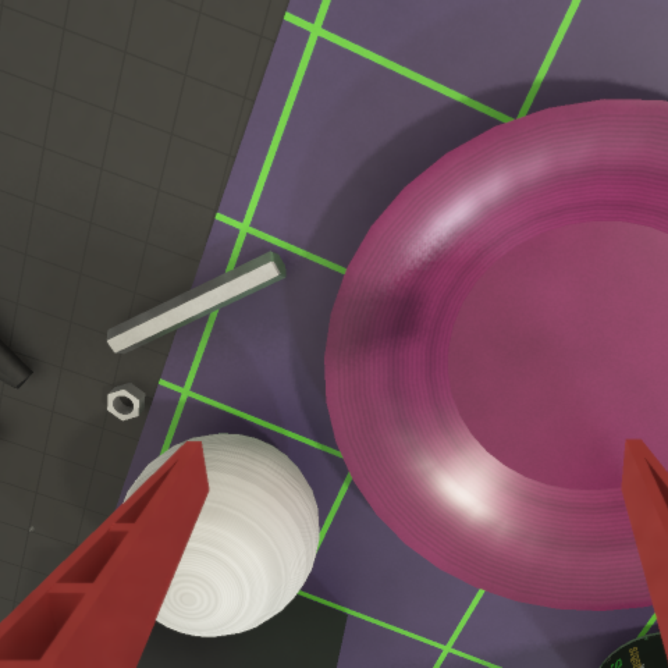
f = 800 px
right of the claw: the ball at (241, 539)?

No

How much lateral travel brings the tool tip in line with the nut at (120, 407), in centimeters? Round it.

Left by 10 cm

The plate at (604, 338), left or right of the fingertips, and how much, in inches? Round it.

Right by 2 in

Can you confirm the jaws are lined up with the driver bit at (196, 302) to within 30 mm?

No

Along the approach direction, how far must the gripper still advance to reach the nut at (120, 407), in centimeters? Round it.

~8 cm

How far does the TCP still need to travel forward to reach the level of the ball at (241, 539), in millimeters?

~32 mm

